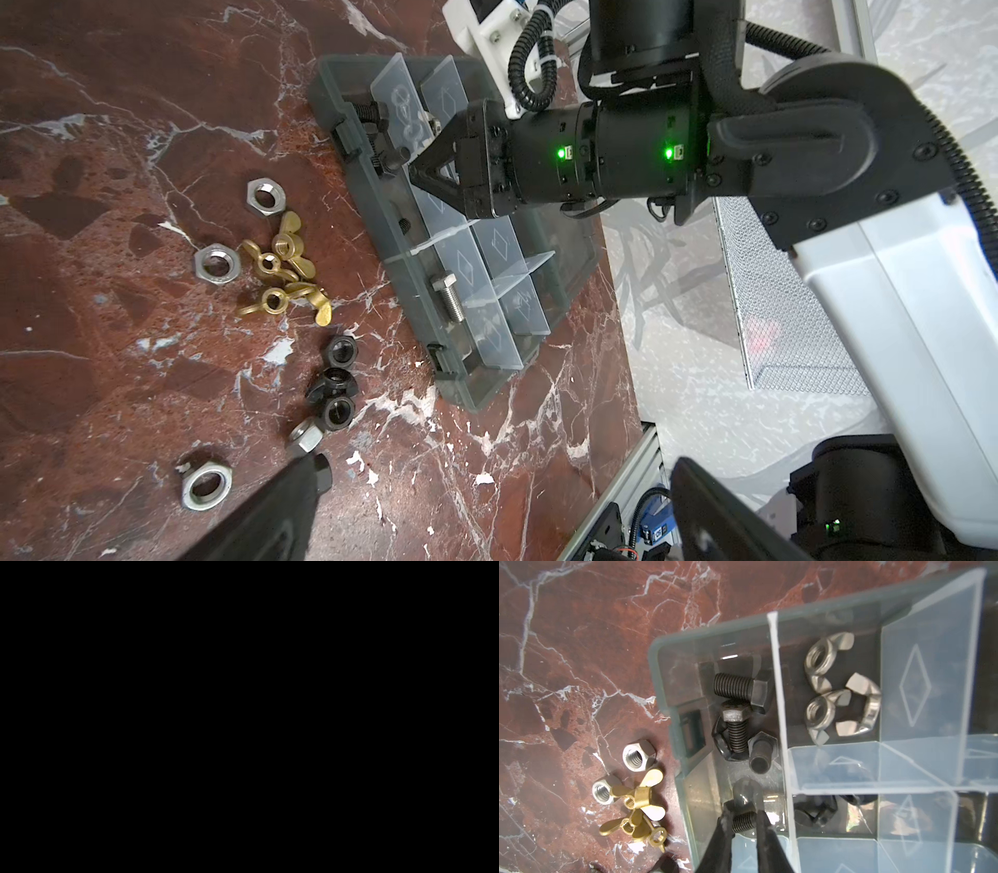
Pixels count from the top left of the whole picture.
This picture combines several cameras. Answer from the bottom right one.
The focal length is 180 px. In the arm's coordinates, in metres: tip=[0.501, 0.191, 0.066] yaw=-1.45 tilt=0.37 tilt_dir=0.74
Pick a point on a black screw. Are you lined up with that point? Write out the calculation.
Black screw: at (744, 823)
Going straight down, the gripper lands at: (754, 772)
Offset right in the image ≈ -0.007 m
Offset up in the image ≈ -0.035 m
Image right, in the arm's axes = (cos(yaw), sin(yaw)) = (cos(-1.45), sin(-1.45)) = (0.121, -0.993)
Image up, in the arm's axes = (-sin(yaw), cos(yaw)) = (0.993, 0.121)
Move = offset right · image right + offset up · image up = -0.007 · (0.121, -0.993) + (-0.035) · (0.993, 0.121) = (-0.036, 0.003) m
New position = tip + move = (0.501, 0.191) + (-0.036, 0.003) = (0.465, 0.194) m
Distance to move = √((-0.036)² + 0.003²) = 0.036 m
Lined up (within 0.02 m)? 0.036 ≥ 0.02, so no
